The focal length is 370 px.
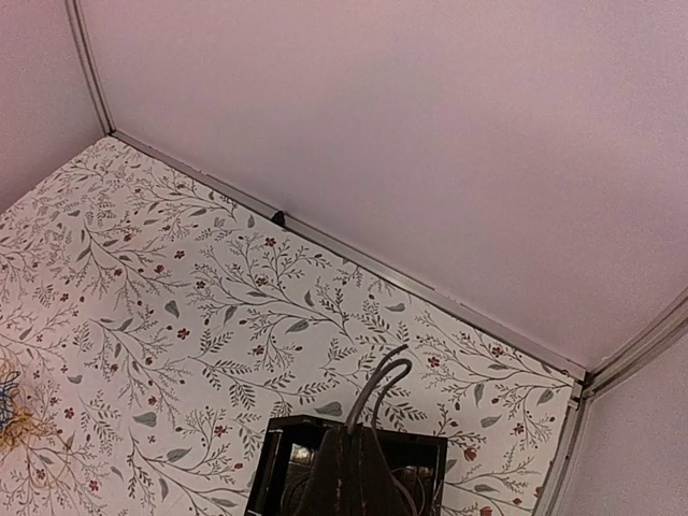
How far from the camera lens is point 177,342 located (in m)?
0.440

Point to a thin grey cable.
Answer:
(369, 390)

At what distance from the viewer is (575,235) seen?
0.343m

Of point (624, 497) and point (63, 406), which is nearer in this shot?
point (624, 497)

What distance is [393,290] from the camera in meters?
0.512

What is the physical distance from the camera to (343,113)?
0.416m

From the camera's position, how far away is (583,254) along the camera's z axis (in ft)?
1.147

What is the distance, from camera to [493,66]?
0.284 metres

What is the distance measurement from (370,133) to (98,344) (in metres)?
0.461

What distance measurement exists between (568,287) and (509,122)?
21.6 centimetres

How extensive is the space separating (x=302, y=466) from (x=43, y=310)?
0.471 metres

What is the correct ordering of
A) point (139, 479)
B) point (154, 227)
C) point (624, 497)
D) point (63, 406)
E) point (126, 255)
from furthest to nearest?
1. point (154, 227)
2. point (126, 255)
3. point (63, 406)
4. point (139, 479)
5. point (624, 497)

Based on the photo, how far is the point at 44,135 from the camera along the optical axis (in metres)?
0.651

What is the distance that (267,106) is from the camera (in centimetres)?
47.4

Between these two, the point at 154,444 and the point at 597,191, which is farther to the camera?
the point at 154,444

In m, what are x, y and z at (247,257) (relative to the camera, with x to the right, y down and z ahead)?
(-0.146, 0.002, 0.536)

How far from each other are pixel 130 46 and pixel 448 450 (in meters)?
0.843

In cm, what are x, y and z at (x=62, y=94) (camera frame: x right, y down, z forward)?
(-68.3, -39.1, 64.5)
